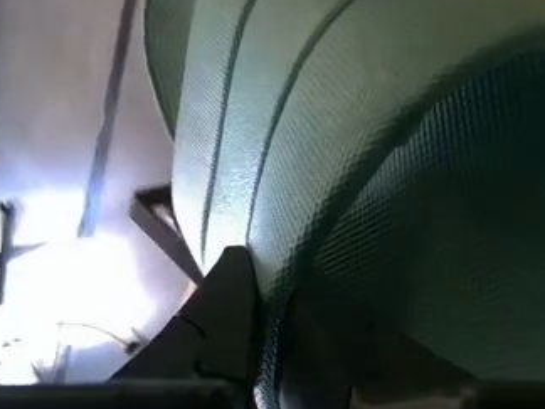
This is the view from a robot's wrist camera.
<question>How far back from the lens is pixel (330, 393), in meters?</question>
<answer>That's 0.066m.</answer>
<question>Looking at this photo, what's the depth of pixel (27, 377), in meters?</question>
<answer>I'd estimate 3.004m.</answer>
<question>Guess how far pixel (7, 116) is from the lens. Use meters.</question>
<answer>Looks like 2.685m.</answer>
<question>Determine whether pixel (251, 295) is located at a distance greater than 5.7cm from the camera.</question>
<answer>yep</answer>
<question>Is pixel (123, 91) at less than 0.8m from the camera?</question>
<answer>nope</answer>
